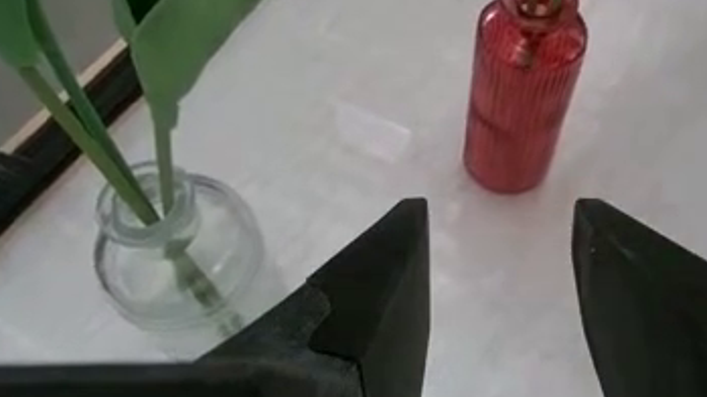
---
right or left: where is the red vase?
right
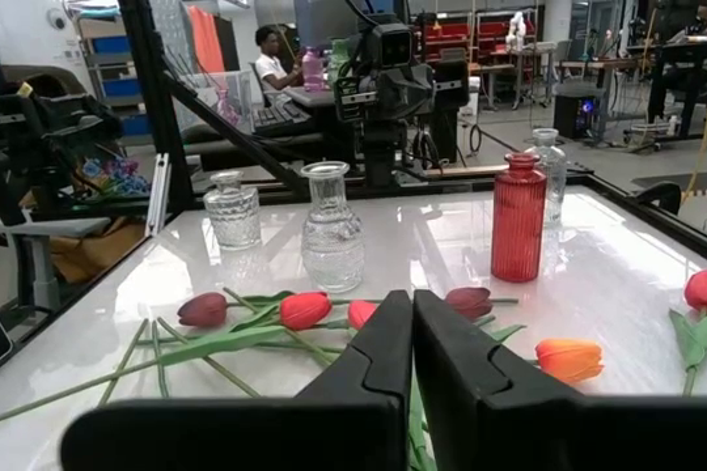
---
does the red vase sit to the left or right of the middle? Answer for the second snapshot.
right
